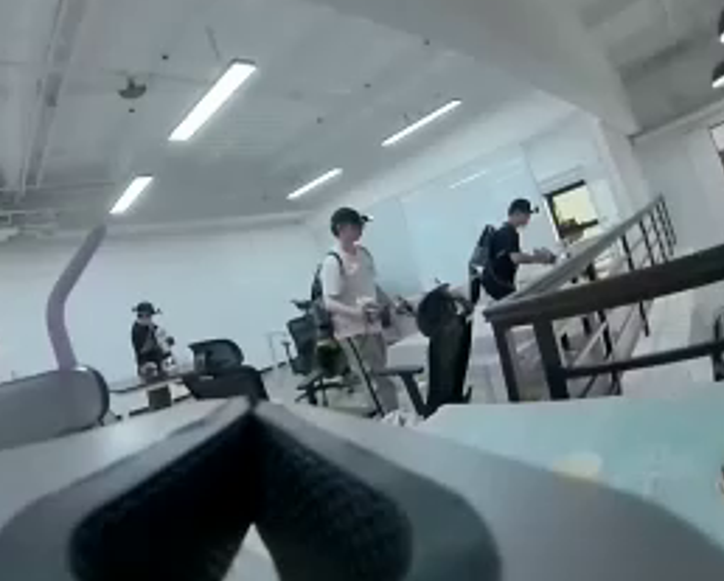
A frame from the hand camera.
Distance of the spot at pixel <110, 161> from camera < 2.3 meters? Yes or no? no
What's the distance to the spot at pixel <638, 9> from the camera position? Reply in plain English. The spot at pixel <638, 9> appears at a camera distance of 4.26 meters.
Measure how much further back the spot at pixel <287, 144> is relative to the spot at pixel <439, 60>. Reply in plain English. From the viewpoint, the spot at pixel <287, 144> is farther than the spot at pixel <439, 60> by approximately 0.85 meters.
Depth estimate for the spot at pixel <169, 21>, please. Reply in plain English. The distance between the lens and the spot at pixel <169, 21> is 2.70 meters.
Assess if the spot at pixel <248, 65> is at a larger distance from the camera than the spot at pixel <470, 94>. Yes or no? no
